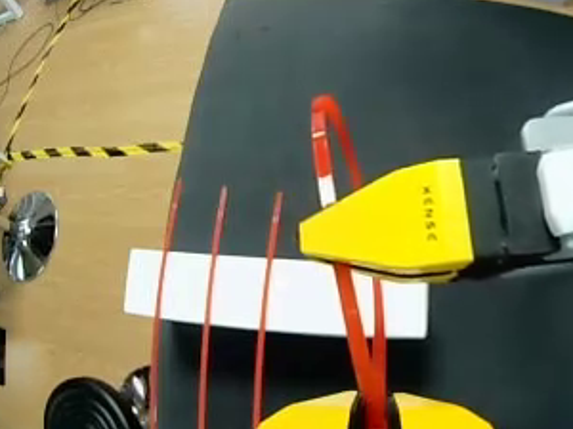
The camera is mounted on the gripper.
(1) What distance is the spot at pixel (73, 357) from the camera at? Use a full sentence.
Solution: The camera depth at the spot at pixel (73, 357) is 129.8 centimeters.
(2) What distance is the spot at pixel (69, 98) from the camera at? Use a full sentence.
Solution: The camera depth at the spot at pixel (69, 98) is 169.3 centimeters.
(3) What distance is the spot at pixel (56, 239) from the camera at? Use a full sentence.
Solution: The camera depth at the spot at pixel (56, 239) is 145.8 centimeters.
(4) What distance is the spot at pixel (176, 328) from the camera at? Use a full sentence.
Solution: The camera depth at the spot at pixel (176, 328) is 45.6 centimeters.
(5) What distance is the spot at pixel (241, 4) from the camera at? Use a full sentence.
Solution: The camera depth at the spot at pixel (241, 4) is 61.1 centimeters.
(6) What distance is the spot at pixel (302, 281) from the camera at? Use a full sentence.
Solution: The camera depth at the spot at pixel (302, 281) is 34.0 centimeters.
(7) Please compute the straight-line distance between the spot at pixel (73, 357) and the spot at pixel (172, 359). Use a full sentence.
Solution: As the crow flies, the spot at pixel (73, 357) to the spot at pixel (172, 359) is 114.5 centimeters.
